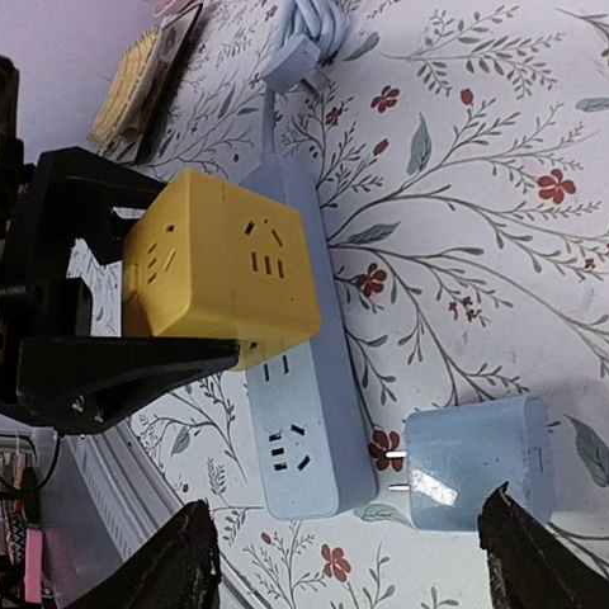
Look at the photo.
If I poke the left side of the plug at pixel (480, 467), as seen in the image, does it move closer to the power strip at pixel (302, 432)?
A. no
B. yes
A. no
Sweeping a sheet leftward across the whole view, which ends up covered first: the plug at pixel (480, 467) or the yellow cube at pixel (220, 267)?
A. the yellow cube
B. the plug
B. the plug
Scrolling through this picture from its lower end, which of the plug at pixel (480, 467) or the yellow cube at pixel (220, 267) do you come across first?
A. the yellow cube
B. the plug
B. the plug
